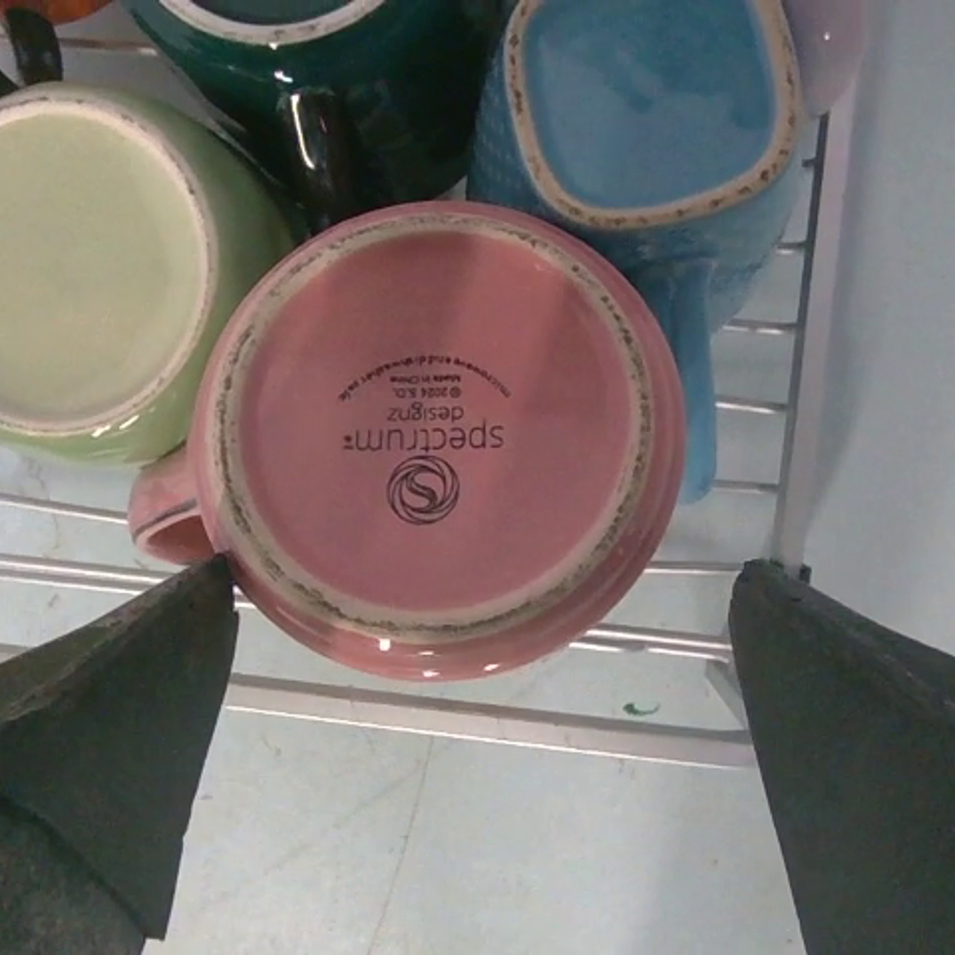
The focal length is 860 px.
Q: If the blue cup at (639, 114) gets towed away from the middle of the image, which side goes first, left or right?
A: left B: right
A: B
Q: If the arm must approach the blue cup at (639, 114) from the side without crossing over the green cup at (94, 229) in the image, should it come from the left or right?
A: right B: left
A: A
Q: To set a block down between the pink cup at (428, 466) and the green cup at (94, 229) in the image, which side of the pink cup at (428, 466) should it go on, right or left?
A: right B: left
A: B
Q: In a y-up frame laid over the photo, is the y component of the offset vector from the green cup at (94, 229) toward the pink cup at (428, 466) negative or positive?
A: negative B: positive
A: A
